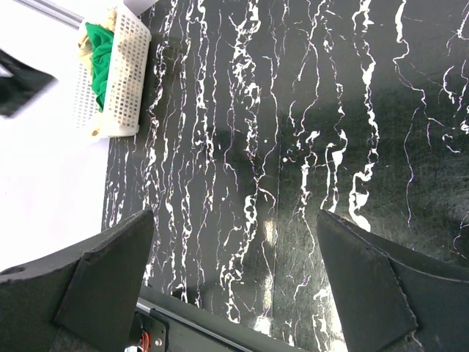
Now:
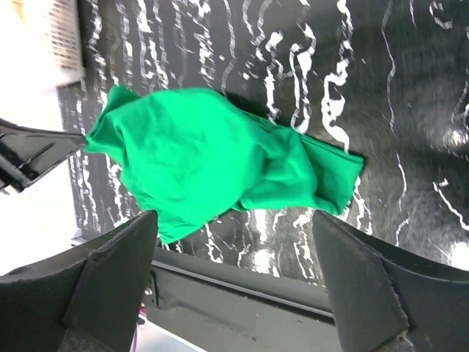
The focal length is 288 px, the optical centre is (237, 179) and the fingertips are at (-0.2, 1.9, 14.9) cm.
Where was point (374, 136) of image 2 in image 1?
[393, 229]
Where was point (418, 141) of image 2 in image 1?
[431, 239]
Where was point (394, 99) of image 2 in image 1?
[412, 201]
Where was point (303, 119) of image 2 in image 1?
[332, 204]
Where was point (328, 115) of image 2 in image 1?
[354, 204]
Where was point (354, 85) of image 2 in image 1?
[378, 184]
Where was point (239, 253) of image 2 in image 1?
[257, 316]
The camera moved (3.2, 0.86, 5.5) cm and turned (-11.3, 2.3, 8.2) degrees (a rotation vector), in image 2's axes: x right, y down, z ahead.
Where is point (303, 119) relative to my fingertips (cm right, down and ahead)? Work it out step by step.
Same point in image 1: (332, 204)
Lens distortion: small
Corrected for the turn = (332, 204) rotated by (11.3, -2.3, -8.2) degrees = (318, 134)
Disparity in x = 318 - 303 = 15 px
Pixels from centre = 318 - 237 = 81 px
Depth = (focal length * move right - pixels from centre * move ahead) / disparity = (288 * 3.2 - 81 * 5.5) / 15 = (921.6 - 445.5) / 15 = 476.1 / 15 = 31.7 cm
Right of the camera = (x - centre x) * depth / focal length = (303 - 237) * 31.7 / 288 = 7.3 cm
Down from the camera = (y - centre y) * depth / focal length = (119 - 179) * 31.7 / 288 = -6.6 cm
Offset = (right, down, depth) - fingertips = (7.3, -6.6, 31.7) - (-0.2, 1.9, 14.9) = (7.5, -8.5, 16.8) cm
Is that point where the fingertips would close? no
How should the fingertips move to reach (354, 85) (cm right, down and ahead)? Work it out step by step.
Same point in image 1: (378, 184)
Lens distortion: small
Corrected for the turn = (378, 184) rotated by (11.3, -2.3, -8.2) degrees = (362, 108)
Disparity in y = 108 - 85 = 23 px
Pixels from centre = 108 - 179 = -71 px
Depth = (focal length * move down - pixels from centre * move ahead) / disparity = (288 * 0.86 - (-71) * 5.5) / 23 = (247.68 - (-390.5)) / 23 = 638.18 / 23 = 27.7 cm
Right of the camera = (x - centre x) * depth / focal length = (354 - 237) * 27.7 / 288 = 11.3 cm
Down from the camera = (y - centre y) * depth / focal length = (85 - 179) * 27.7 / 288 = -9.0 cm
Offset = (right, down, depth) - fingertips = (11.3, -9.0, 27.7) - (-0.2, 1.9, 14.9) = (11.5, -10.9, 12.8) cm
Is that point where the fingertips would close? no
